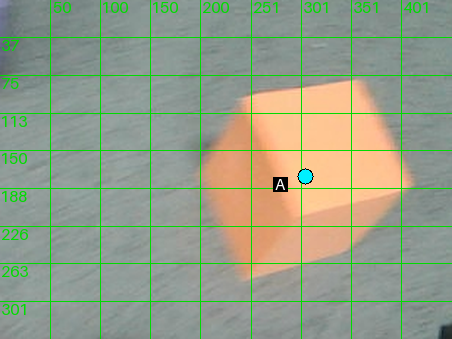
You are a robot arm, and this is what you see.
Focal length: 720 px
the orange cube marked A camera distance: 29.2 cm
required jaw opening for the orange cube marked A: 8.7 cm
